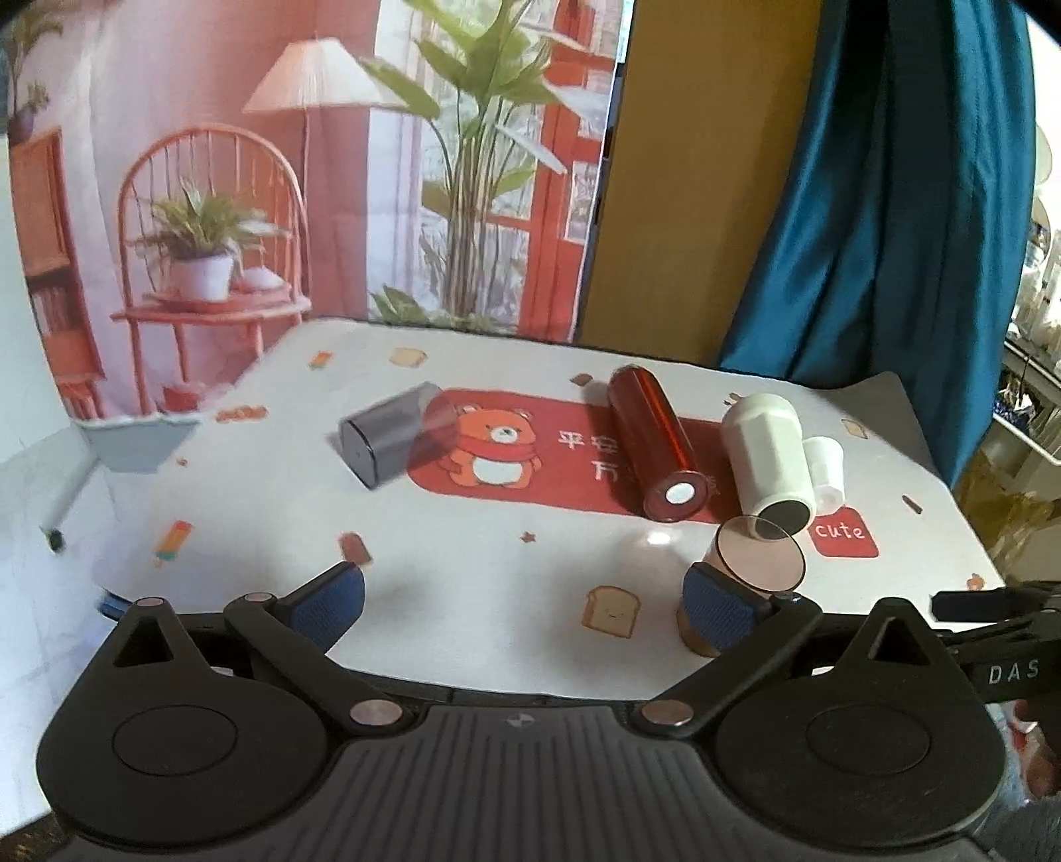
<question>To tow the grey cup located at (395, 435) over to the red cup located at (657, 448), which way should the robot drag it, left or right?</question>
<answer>right</answer>
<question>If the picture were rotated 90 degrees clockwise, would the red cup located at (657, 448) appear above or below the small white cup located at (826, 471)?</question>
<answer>above</answer>
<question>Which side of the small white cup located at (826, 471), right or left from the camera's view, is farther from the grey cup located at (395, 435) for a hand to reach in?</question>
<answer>right</answer>
